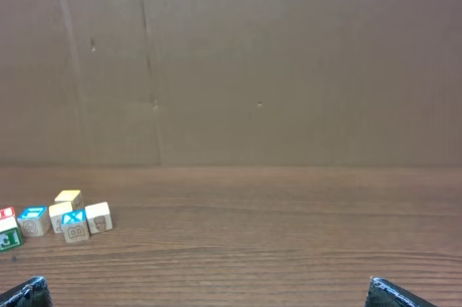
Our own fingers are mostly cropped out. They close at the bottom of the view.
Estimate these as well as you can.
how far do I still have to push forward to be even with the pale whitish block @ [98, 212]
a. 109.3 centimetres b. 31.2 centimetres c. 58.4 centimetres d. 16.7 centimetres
b
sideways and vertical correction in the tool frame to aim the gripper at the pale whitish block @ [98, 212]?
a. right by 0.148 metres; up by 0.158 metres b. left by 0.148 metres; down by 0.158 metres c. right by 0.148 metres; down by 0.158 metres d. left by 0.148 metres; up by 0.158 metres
b
